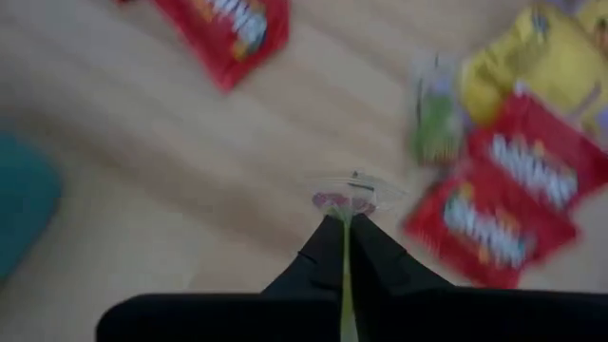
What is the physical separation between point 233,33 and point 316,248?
14.5 centimetres

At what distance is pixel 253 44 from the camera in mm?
179

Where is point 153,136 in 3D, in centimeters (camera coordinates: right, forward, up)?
(-9.6, 19.4, 2.3)

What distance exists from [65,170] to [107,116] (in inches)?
1.77

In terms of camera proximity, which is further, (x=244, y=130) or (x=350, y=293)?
(x=244, y=130)

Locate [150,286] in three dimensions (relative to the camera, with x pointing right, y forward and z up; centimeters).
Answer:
(-10.3, 20.2, -7.5)

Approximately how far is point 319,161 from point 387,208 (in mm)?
53

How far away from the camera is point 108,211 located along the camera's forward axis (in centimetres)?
19.8

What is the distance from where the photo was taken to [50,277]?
20.1 cm

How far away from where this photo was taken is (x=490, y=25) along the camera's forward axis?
7.49 inches

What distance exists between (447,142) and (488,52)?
0.06 meters

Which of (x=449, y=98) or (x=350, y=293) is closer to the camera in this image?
(x=350, y=293)

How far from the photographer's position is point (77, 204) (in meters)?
0.20

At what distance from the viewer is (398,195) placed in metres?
0.20

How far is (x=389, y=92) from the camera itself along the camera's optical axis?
193 mm

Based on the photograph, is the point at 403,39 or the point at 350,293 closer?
the point at 350,293

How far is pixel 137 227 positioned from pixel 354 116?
0.16m

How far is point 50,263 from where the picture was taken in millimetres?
200

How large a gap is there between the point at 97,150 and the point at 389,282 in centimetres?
20.4

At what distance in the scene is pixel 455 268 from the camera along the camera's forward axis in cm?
20.0

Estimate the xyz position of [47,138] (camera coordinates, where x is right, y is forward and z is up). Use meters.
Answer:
(-0.164, 0.194, 0.022)
